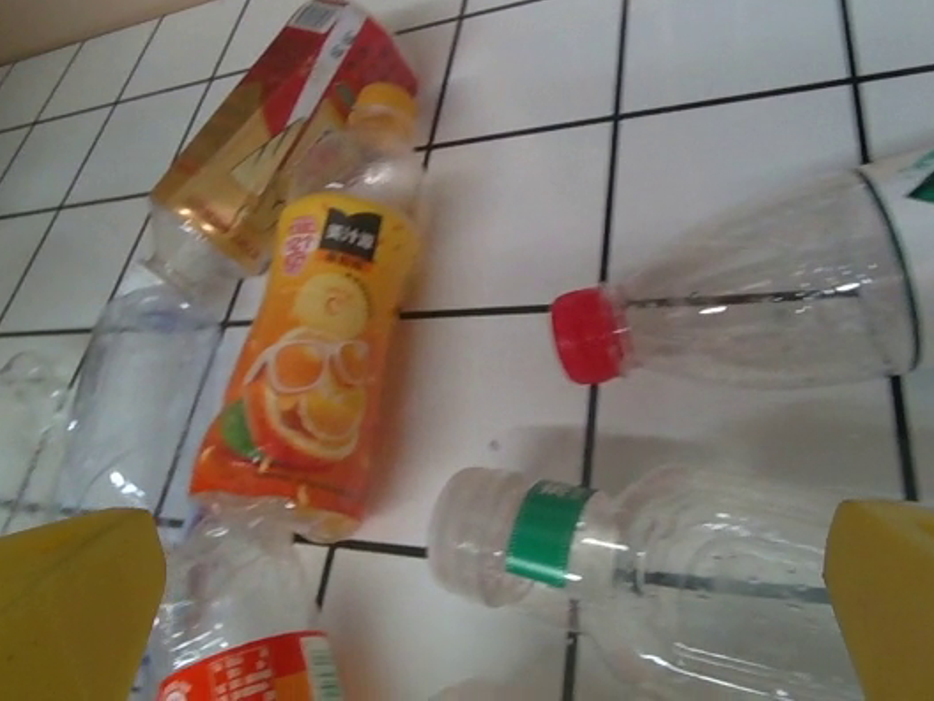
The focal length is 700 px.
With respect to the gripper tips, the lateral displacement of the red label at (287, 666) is 6.1 centimetres to the left.
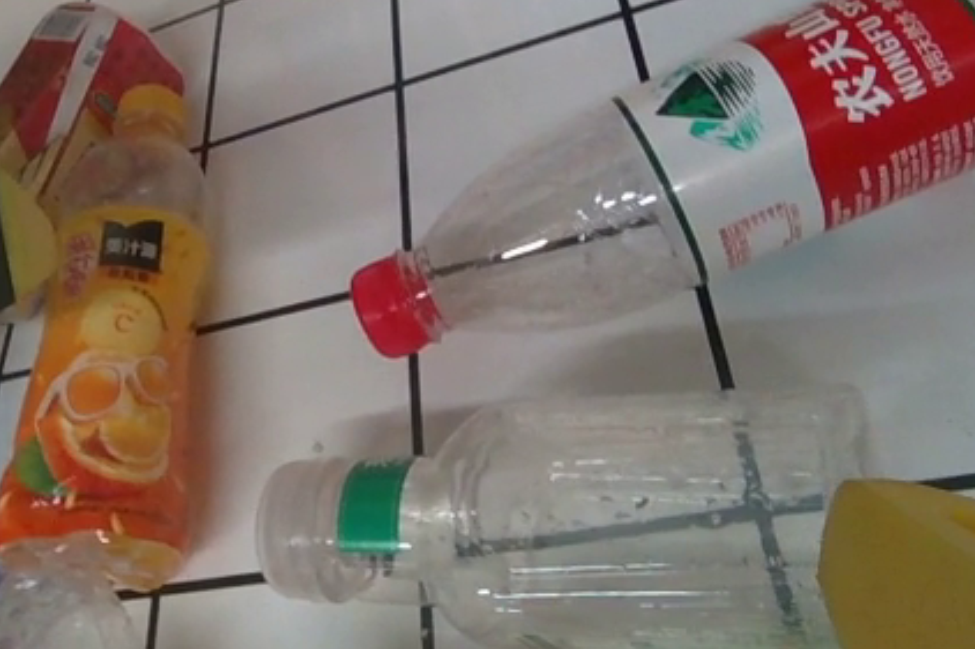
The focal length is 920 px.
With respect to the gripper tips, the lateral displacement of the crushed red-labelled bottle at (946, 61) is 15.2 centimetres to the right.
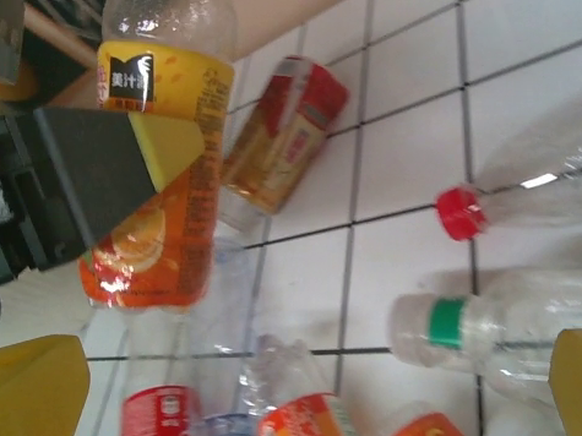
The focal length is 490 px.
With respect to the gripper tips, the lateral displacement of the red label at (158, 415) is 11.3 centimetres to the left.
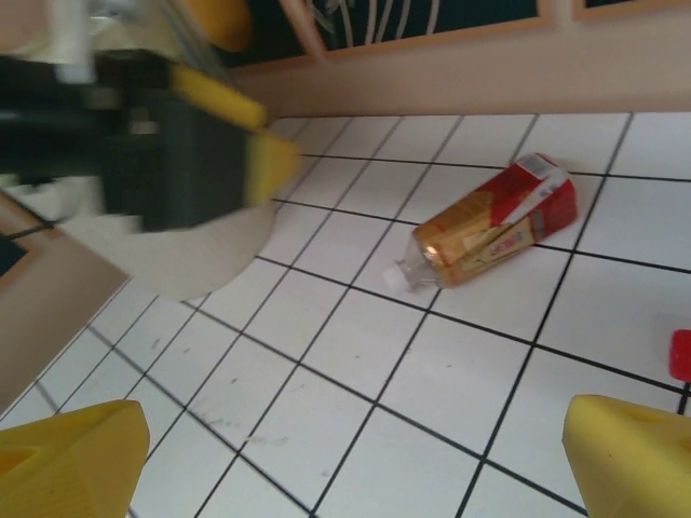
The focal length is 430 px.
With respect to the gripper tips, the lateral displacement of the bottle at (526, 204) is 15.2 centimetres to the right.
